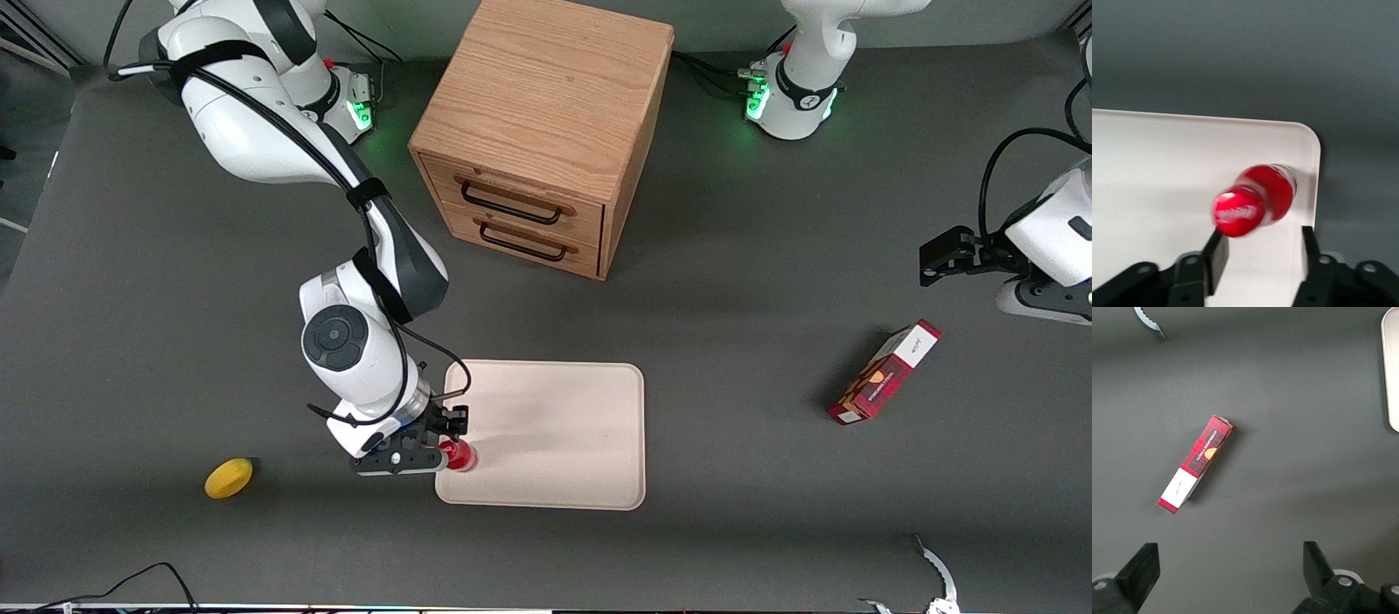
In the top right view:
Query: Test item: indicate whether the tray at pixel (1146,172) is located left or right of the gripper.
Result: Left.
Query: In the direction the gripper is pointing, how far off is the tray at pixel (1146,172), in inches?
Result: 6.9 inches.
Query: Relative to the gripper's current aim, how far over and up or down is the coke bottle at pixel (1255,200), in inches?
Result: Left: 0.1 inches, up: 1.2 inches.
